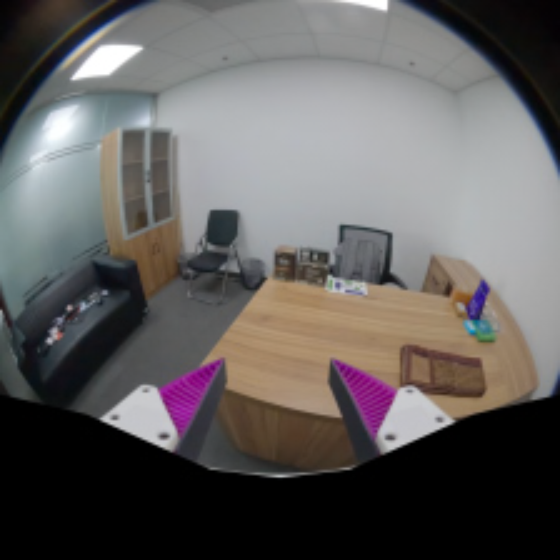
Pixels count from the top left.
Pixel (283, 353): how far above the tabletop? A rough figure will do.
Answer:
0 cm
